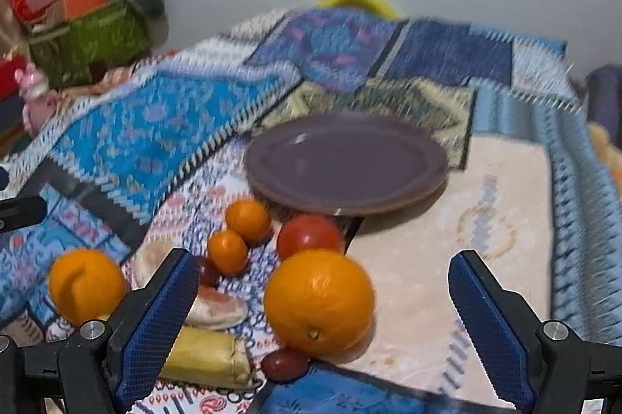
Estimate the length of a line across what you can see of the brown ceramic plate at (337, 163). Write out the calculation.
Physical size ≈ 18.6 cm
Edge pixels: (245, 164), (447, 164)
Apparent size = 447 - 245 = 202 px
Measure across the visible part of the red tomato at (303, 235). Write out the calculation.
Physical size ≈ 4.3 cm
Edge pixels: (276, 239), (339, 231)
Apparent size = sqrt((339 - 276)^2 + (239 - 231)^2) = 64 px
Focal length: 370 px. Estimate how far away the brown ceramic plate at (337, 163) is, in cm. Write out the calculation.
Distance = focal length * physical size / apparent size = 370 * 18.6 / 202 = 34.1 cm
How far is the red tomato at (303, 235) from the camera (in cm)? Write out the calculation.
Distance = focal length * physical size / apparent size = 370 * 4.3 / 64 = 24.9 cm
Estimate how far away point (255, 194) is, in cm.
32.9
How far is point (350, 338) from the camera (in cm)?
18.9
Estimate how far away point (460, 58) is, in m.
0.52
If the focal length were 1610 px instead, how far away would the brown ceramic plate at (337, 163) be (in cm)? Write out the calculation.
Distance = focal length * physical size / apparent size = 1610 * 18.6 / 202 = 148.2 cm
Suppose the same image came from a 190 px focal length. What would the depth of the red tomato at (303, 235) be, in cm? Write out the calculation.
Distance = focal length * physical size / apparent size = 190 * 4.3 / 64 = 12.8 cm
